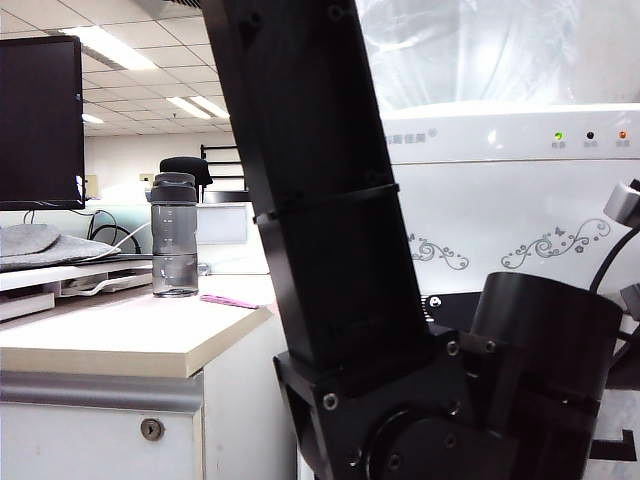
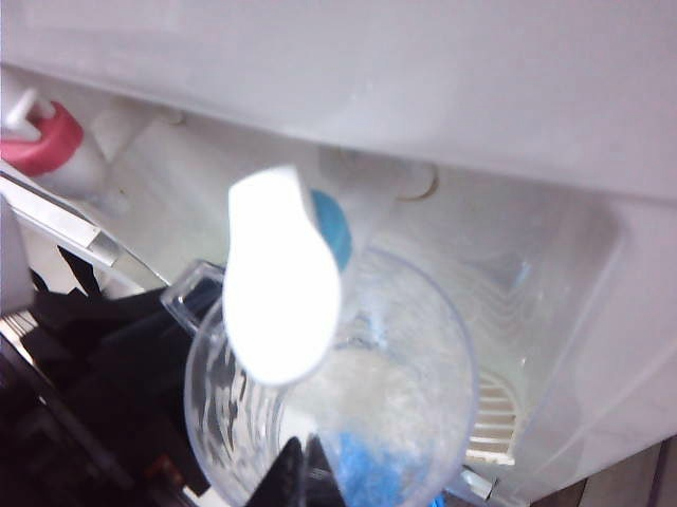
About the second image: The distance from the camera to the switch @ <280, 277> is 7.9 cm.
